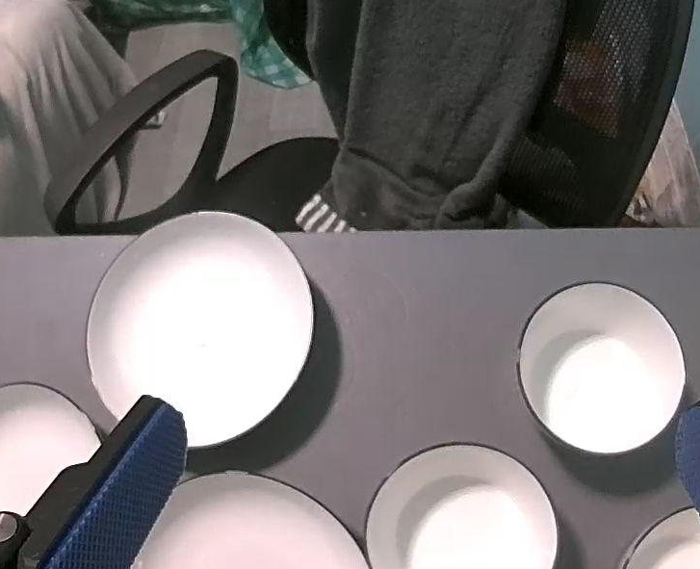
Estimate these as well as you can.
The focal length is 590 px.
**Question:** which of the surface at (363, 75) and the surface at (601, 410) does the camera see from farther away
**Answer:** the surface at (363, 75)

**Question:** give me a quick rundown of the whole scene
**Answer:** Several white round dishes sit spread out on a grey tabletop, with blue-padded gripper fingers reaching in at the left and right edges. Behind the table is a black office chair with dark fabric draped over it, and someone or something in light grey fabric is at the upper left.

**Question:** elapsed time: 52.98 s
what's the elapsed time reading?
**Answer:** 52.98 s

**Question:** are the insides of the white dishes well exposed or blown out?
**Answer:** Blown out in places

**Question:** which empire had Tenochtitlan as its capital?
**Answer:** Tenochtitlan was the capital of the Aztec Empire.

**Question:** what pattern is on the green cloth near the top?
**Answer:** It has a checked, plaid-like pattern.

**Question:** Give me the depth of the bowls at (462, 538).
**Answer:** roughly 34.0 cm

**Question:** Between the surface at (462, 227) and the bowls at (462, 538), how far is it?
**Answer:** roughly 35.3 cm

